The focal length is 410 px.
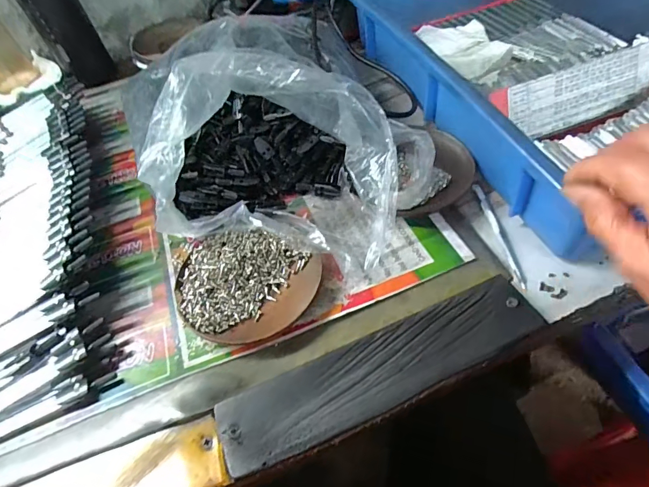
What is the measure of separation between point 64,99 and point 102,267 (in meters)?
0.225

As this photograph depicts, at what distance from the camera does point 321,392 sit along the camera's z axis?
269 millimetres

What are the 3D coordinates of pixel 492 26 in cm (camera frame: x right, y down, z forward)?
(21.8, -28.2, 53.2)

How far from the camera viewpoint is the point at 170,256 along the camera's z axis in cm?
36.8

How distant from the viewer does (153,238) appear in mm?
381

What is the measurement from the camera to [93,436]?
275 mm

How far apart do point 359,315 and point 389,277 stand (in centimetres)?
4.2

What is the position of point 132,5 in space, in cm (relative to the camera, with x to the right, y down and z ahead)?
(-26.4, -32.7, 56.5)

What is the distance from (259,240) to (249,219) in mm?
21

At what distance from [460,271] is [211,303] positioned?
7.64 inches

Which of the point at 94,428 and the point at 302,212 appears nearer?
the point at 94,428

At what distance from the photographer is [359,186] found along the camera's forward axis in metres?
0.341

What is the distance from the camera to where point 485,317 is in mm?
289

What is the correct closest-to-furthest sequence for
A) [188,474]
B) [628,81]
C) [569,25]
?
[188,474], [628,81], [569,25]

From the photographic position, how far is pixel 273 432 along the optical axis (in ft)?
0.846

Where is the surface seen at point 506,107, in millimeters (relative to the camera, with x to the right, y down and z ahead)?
(157, -116, 353)

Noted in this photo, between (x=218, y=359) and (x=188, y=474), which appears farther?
(x=218, y=359)

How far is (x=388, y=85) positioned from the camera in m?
0.492

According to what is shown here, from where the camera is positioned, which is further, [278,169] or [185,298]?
[278,169]

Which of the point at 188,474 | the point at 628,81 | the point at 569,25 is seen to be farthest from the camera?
the point at 569,25

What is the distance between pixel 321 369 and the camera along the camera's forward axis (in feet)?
0.911

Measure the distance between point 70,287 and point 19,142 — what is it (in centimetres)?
24.3

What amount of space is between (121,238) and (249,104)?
0.188 meters
